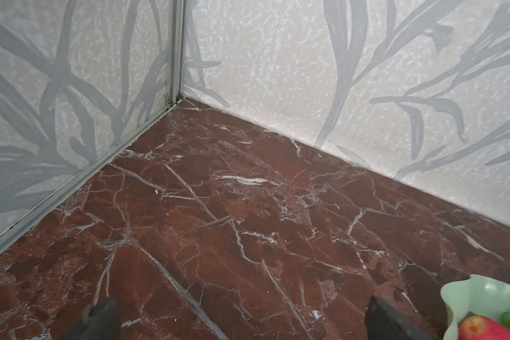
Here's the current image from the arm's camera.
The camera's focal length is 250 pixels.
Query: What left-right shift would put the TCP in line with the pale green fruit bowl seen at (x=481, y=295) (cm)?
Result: Estimate: 32.5 centimeters to the right.
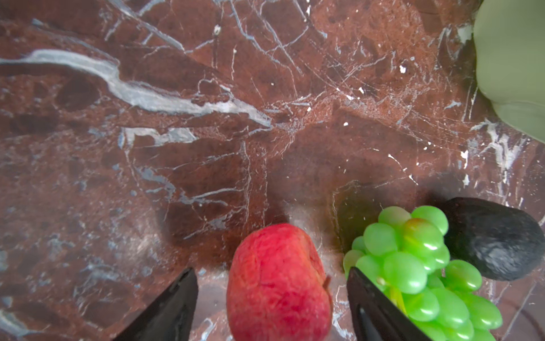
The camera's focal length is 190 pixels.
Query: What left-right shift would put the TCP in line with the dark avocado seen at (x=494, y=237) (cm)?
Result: Estimate: 15.3 centimeters to the right.
